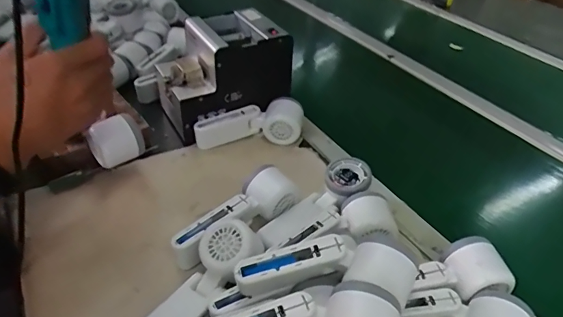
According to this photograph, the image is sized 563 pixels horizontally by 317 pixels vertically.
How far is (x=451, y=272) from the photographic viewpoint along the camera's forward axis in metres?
0.433

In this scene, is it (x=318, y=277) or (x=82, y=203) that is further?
(x=82, y=203)

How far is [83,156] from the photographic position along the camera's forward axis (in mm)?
526

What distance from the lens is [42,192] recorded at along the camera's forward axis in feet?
1.700

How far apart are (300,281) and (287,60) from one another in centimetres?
34.2

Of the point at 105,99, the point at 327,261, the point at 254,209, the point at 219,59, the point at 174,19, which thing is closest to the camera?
the point at 327,261

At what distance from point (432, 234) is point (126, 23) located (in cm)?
55.2

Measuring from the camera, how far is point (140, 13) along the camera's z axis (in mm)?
717

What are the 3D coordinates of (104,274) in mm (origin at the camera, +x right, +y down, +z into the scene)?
(-186, 122, 448)

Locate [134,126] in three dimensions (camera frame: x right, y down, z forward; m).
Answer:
(-0.177, -0.039, 0.514)

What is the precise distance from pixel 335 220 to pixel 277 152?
7.42 inches

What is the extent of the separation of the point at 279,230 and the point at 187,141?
20.4 centimetres

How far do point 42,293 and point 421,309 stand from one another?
0.366 m

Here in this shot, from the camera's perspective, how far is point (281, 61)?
0.613m

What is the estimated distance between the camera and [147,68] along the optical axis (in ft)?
2.224

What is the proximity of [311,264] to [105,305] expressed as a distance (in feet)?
0.687

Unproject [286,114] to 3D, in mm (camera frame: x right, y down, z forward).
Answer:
(7, -62, 604)

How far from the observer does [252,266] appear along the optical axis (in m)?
0.373

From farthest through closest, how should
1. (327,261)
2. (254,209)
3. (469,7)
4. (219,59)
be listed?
(469,7) > (219,59) > (254,209) > (327,261)

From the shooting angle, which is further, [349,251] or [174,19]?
[174,19]

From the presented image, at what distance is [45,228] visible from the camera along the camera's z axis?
46.3 centimetres

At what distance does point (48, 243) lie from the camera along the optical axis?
17.91 inches
